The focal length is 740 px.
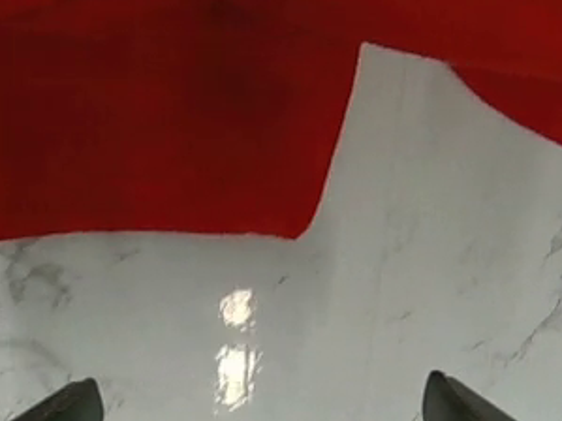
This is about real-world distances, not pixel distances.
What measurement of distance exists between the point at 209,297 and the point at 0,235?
50 millimetres

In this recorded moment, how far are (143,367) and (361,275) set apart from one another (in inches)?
2.32

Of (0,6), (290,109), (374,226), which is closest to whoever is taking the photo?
(0,6)

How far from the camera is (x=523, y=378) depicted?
20.9 cm

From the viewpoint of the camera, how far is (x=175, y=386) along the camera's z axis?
0.180 meters

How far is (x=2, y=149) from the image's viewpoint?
0.497ft

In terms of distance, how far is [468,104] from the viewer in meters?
0.181

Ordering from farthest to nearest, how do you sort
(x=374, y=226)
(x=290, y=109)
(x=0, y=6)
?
1. (x=374, y=226)
2. (x=290, y=109)
3. (x=0, y=6)

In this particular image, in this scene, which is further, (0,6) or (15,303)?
(15,303)

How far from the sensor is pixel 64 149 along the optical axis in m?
0.156

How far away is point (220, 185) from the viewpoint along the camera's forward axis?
0.164 m

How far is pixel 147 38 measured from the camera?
0.154m

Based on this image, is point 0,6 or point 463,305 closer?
point 0,6

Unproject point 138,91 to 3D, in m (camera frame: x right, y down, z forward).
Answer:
(-0.030, -0.024, 0.156)

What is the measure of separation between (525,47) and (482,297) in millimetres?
75

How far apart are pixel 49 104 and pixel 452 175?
0.314 ft

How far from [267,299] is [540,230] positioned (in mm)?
75

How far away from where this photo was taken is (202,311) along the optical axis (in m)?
0.177

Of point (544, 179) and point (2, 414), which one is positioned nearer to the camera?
point (2, 414)

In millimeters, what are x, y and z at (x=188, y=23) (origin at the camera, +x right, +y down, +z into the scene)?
(-19, -37, 155)

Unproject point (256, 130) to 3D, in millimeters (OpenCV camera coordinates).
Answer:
(-5, -17, 162)

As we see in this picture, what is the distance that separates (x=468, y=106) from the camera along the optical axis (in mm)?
181
